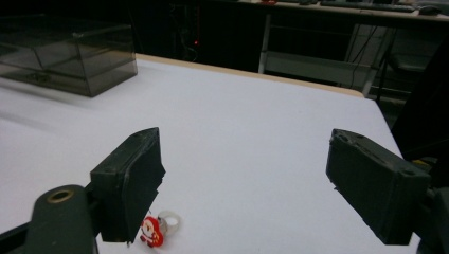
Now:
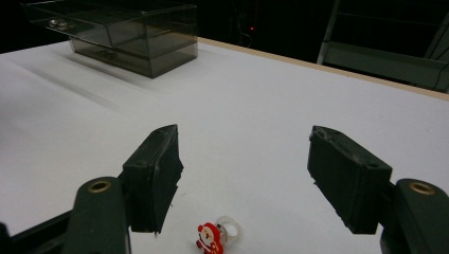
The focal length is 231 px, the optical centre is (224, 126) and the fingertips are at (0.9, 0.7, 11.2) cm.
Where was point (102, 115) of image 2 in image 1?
[37, 139]
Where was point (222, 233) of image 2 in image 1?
[162, 224]
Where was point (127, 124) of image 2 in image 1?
[67, 144]
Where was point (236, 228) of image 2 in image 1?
[177, 219]
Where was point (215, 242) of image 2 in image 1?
[155, 232]
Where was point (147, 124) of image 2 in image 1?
[89, 142]
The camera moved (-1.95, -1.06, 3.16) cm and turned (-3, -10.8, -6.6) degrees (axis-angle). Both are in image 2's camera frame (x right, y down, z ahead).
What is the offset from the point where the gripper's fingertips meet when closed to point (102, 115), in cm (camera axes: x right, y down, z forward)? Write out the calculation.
Match in image 1: (37, 139)
Lens distortion: small
Corrected for the turn = (37, 139) rotated by (3, 10.8, 6.6) degrees = (100, 109)
Parallax in y = 109 - 115 = -6 px, too small to triangulate
Depth by eye ≈ 30.3 cm
Right of the camera = (x - centre x) * depth / focal length = (102 - 224) * 30.3 / 231 = -16.0 cm
Down from the camera = (y - centre y) * depth / focal length = (115 - 126) * 30.3 / 231 = -1.4 cm
Offset = (right, down, depth) - fingertips = (-16.0, -1.4, 30.3) - (0.9, 0.7, 11.2) = (-16.9, -2.1, 19.1) cm
Would the fingertips close on that exact spot? no
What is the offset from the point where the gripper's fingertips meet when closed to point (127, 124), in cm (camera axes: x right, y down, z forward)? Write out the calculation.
Match in image 1: (67, 144)
Lens distortion: small
Corrected for the turn = (67, 144) rotated by (3, 10.8, 6.6) degrees = (124, 117)
Parallax in y = 117 - 124 = -7 px, too small to triangulate
Depth by eye ≈ 28.9 cm
Right of the camera = (x - centre x) * depth / focal length = (127 - 224) * 28.9 / 231 = -12.1 cm
Down from the camera = (y - centre y) * depth / focal length = (124 - 126) * 28.9 / 231 = -0.3 cm
Offset = (right, down, depth) - fingertips = (-12.1, -0.3, 28.9) - (0.9, 0.7, 11.2) = (-13.0, -1.0, 17.7) cm
Would the fingertips close on that exact spot? no
